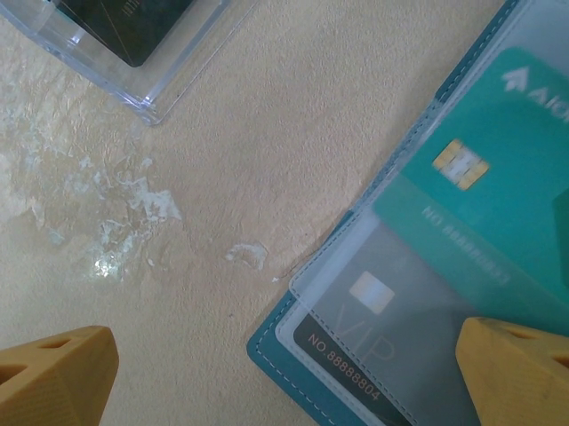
If you were moving the grey card located at x=373, y=328 instead, would you move it left or right, as the camera sees it, to put it dead centre? left
If a vertical line is drawn on the image halfway between the grey card located at x=373, y=328 and the teal card located at x=498, y=177, is the grey card located at x=373, y=328 to its left or right? left
Which vertical edge of the picture, left or right, is nearest to the teal card located at x=498, y=177? right
